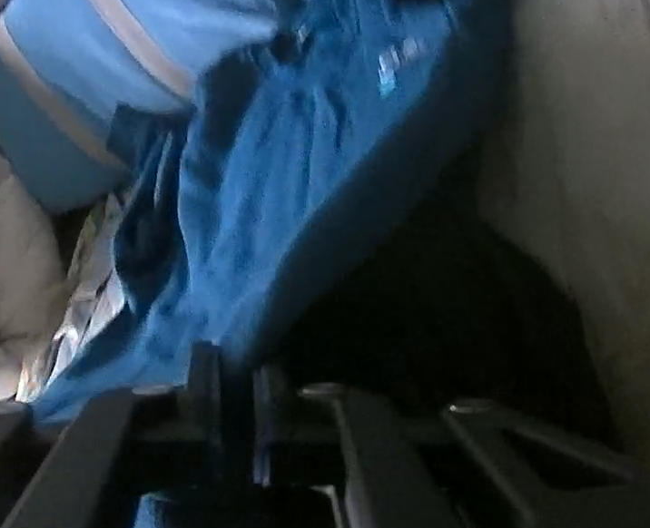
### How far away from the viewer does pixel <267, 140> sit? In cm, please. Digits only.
67

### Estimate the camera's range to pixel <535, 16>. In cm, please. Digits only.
42

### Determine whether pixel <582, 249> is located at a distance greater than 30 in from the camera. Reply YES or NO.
NO

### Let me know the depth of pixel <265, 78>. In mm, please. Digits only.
729

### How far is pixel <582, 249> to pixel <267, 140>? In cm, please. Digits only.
42

